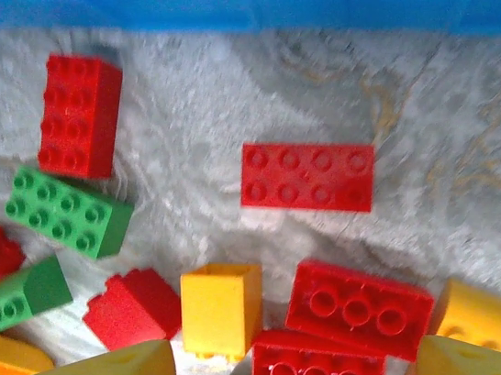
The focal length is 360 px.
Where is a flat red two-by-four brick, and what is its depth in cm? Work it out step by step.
Location: (308, 177)
Endpoints: (241, 173), (372, 179)
Apparent size = sqrt((372 - 241)**2 + (179 - 173)**2) = 131 px
True size ~ 6.2 cm
Depth = focal length * true size / apparent size = 360 * 6.2 / 131 = 17.0 cm
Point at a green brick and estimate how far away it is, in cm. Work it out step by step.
Location: (70, 211)
Endpoints: (12, 190), (123, 236)
Apparent size = sqrt((123 - 12)**2 + (236 - 190)**2) = 120 px
True size ~ 6.7 cm
Depth = focal length * true size / apparent size = 360 * 6.7 / 120 = 20.1 cm
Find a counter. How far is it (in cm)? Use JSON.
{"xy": [474, 137], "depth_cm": 17.2}
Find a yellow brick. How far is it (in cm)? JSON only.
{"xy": [219, 311], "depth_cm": 16.8}
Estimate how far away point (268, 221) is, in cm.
19.4
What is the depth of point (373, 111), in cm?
18.1
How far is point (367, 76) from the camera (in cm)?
18.0
